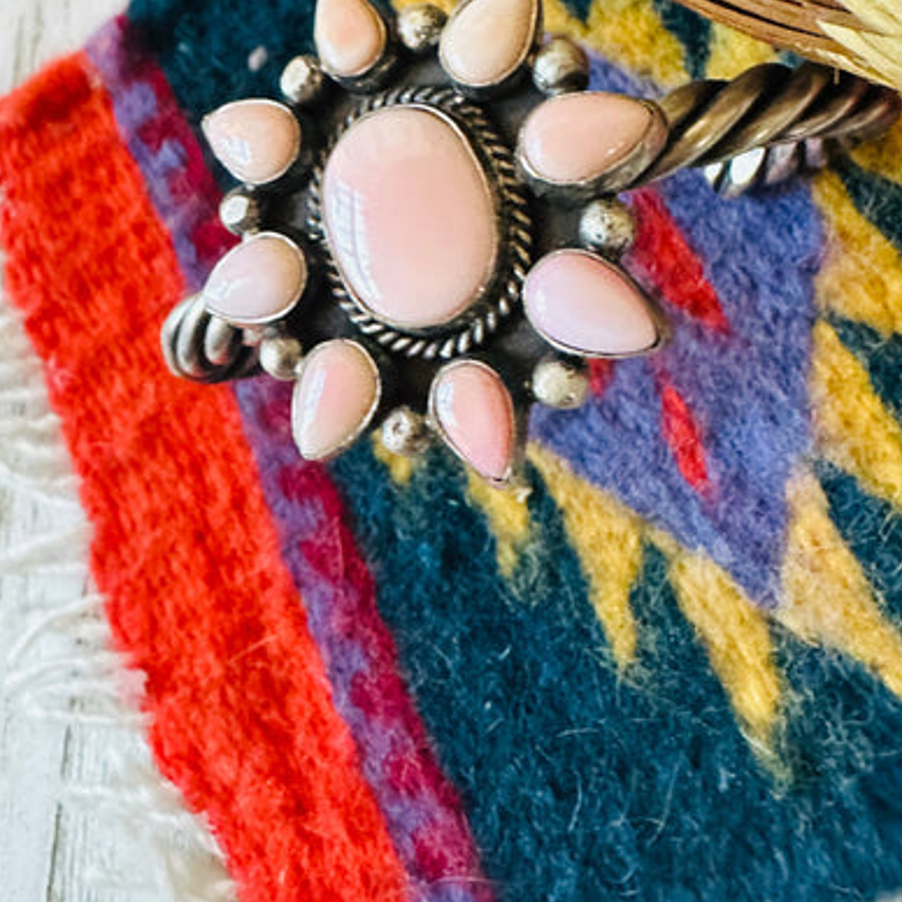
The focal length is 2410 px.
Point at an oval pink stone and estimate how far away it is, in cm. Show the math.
Pixel: (410, 217)
Endpoints: (387, 105), (433, 326)
Size in the image = sqrt((433 - 387)^2 + (326 - 105)^2) = 226 px
Real size: about 2.3 cm
Distance from the camera = focal length * real size / size in the image = 2410 * 2.3 / 226 = 24.5 cm
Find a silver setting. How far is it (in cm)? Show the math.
Pixel: (505, 222)
Endpoints: (438, 89), (442, 356)
Size in the image = sqrt((442 - 438)^2 + (356 - 89)^2) = 267 px
Real size: about 2.7 cm
Distance from the camera = focal length * real size / size in the image = 2410 * 2.7 / 267 = 24.4 cm
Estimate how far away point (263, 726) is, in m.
0.304
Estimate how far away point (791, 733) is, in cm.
28.3
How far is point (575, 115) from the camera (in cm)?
23.8
